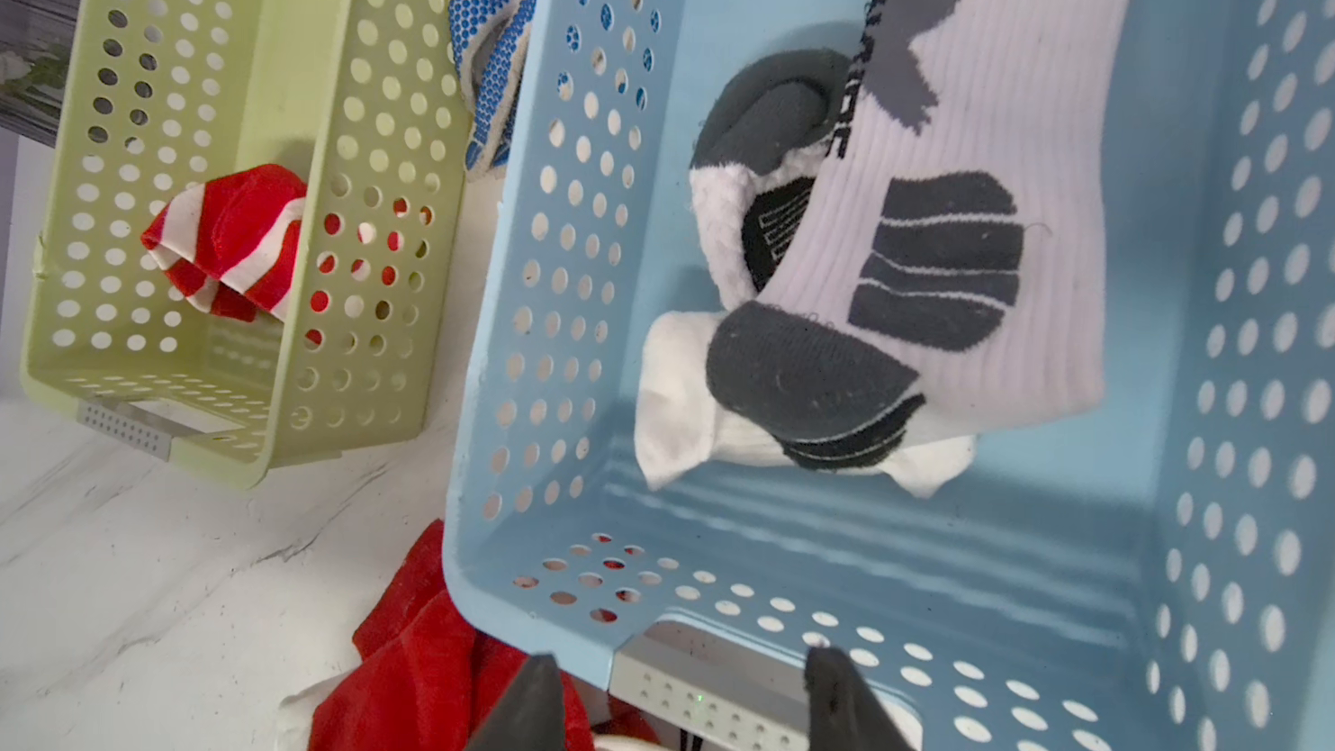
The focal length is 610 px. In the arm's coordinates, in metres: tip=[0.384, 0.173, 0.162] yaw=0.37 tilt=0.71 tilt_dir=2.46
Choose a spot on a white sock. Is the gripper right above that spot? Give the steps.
White sock: at (933, 297)
Where the gripper would land: (834, 537)
Error right in the image: about 0.038 m
Error up in the image: about 0.070 m
Image right, in the arm's axes = (cos(yaw), sin(yaw)) = (cos(0.37), sin(0.37)) = (0.932, 0.362)
Image up, in the arm's axes = (-sin(yaw), cos(yaw)) = (-0.362, 0.932)
Move = error right * image right + error up * image up = 0.038 * (0.932, 0.362) + 0.070 * (-0.362, 0.932) = (0.010, 0.079) m
Target = tip + move = (0.384, 0.173) + (0.010, 0.079) = (0.394, 0.252) m
Length of the move = sqrt(0.010^2 + 0.079^2) = 0.080 m
Lined up (within 0.02 m)? 0.080 >= 0.02, so no
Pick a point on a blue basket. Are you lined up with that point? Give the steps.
Blue basket: at (1106, 612)
Where the gripper would land: (834, 537)
Error right in the image: about 0.084 m
Error up in the image: about -0.016 m
Image right, in the arm's axes = (cos(yaw), sin(yaw)) = (cos(0.37), sin(0.37)) = (0.932, 0.362)
Image up, in the arm's axes = (-sin(yaw), cos(yaw)) = (-0.362, 0.932)
Move = error right * image right + error up * image up = 0.084 * (0.932, 0.362) + (-0.016) * (-0.362, 0.932) = (0.084, 0.015) m
Target = tip + move = (0.384, 0.173) + (0.084, 0.015) = (0.468, 0.188) m
Length of the move = sqrt(0.084^2 + 0.015^2) = 0.085 m
Lined up (within 0.02 m)? 0.085 >= 0.02, so no
